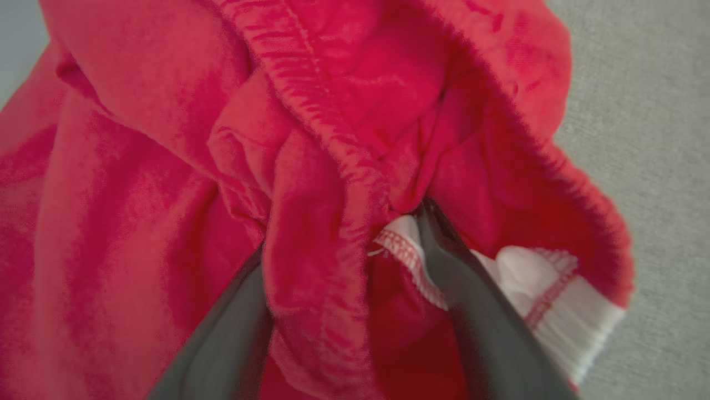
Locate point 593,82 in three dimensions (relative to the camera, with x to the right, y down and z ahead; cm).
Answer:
(9.8, -4.5, 10.8)

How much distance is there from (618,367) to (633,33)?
0.14 meters

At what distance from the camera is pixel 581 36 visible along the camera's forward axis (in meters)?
0.11

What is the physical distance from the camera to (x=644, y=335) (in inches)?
3.80

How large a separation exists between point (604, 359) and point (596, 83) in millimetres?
109

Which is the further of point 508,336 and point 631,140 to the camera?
point 631,140

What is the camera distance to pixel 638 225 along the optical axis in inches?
3.96

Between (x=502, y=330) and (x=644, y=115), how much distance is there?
4.56 inches

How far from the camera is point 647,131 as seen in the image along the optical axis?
105 millimetres

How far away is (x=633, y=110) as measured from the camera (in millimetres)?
106

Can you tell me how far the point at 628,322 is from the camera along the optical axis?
0.10m

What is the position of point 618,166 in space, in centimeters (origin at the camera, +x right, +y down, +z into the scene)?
(10.4, -1.0, 10.3)

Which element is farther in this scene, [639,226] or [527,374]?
[639,226]

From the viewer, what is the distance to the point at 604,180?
0.10m

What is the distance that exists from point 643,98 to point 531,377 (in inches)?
4.95

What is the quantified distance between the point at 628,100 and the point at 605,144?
22 millimetres

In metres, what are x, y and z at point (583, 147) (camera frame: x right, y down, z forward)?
(0.091, -0.018, 0.105)

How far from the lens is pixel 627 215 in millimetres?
100

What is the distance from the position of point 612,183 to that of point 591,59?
0.05 metres

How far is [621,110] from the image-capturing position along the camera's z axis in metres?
0.11
